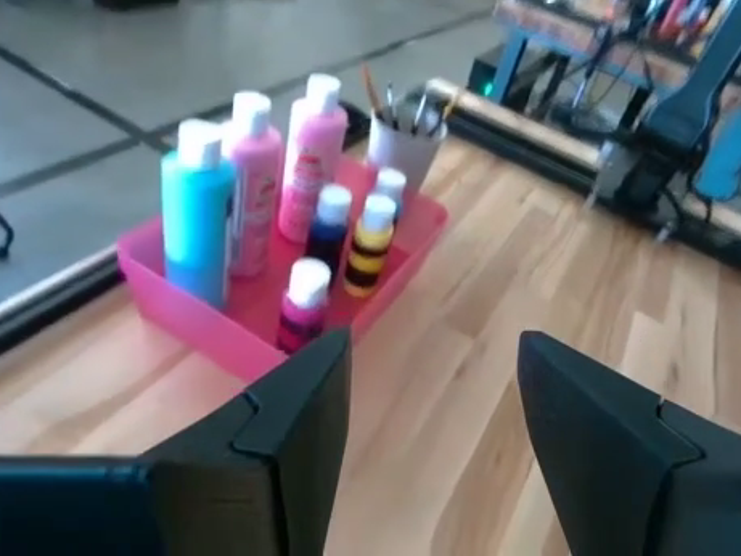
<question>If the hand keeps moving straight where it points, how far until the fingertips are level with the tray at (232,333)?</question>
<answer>22.5cm.</answer>
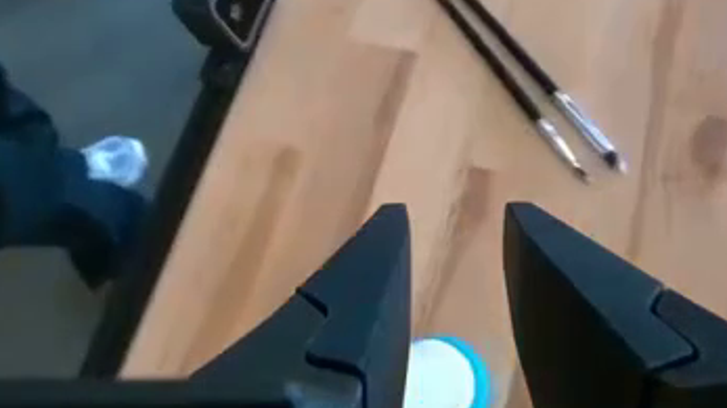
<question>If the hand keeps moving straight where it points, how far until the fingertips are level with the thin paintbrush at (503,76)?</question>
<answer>24.4cm.</answer>
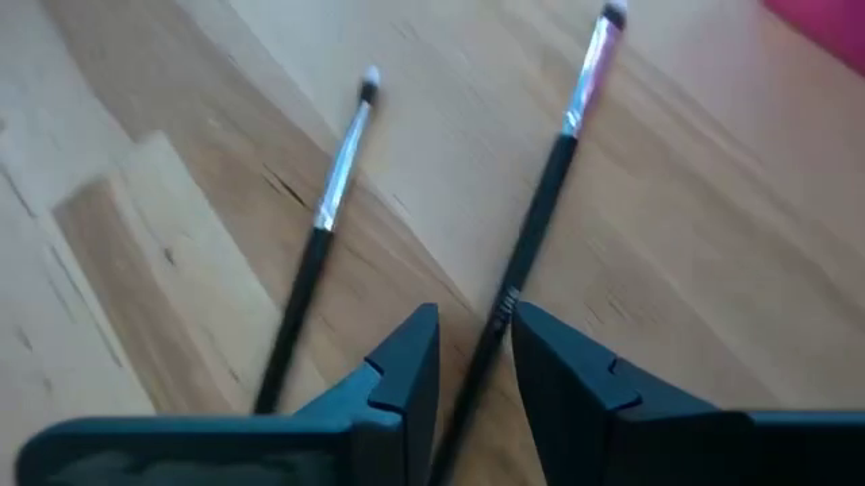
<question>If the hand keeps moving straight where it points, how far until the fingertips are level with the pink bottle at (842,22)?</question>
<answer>3.5cm.</answer>
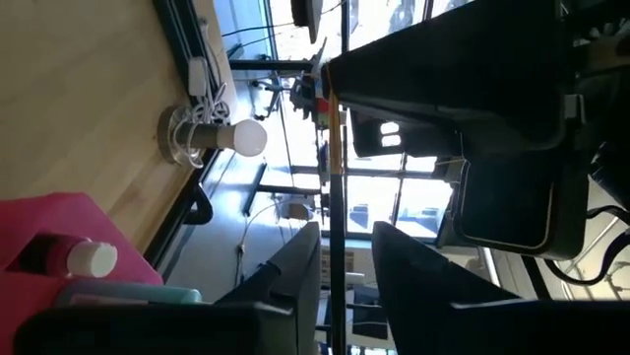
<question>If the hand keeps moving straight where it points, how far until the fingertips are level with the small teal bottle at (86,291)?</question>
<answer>16.2cm.</answer>
